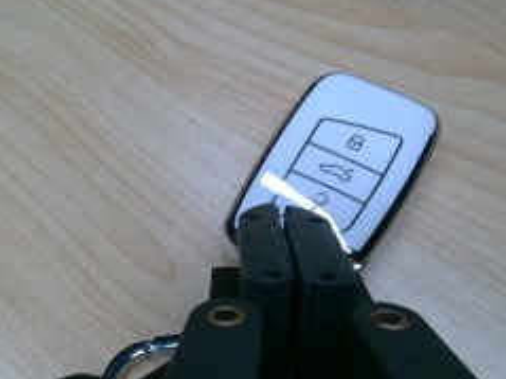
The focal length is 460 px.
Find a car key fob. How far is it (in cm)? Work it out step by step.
Location: (337, 168)
Endpoints: (273, 142), (397, 211)
Apparent size = sqrt((397 - 273)**2 + (211 - 142)**2) = 142 px
Physical size ~ 4.0 cm
Depth = focal length * physical size / apparent size = 460 * 4.0 / 142 = 13.0 cm
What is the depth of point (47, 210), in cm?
13.3
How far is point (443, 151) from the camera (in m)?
0.141
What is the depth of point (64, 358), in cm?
11.3
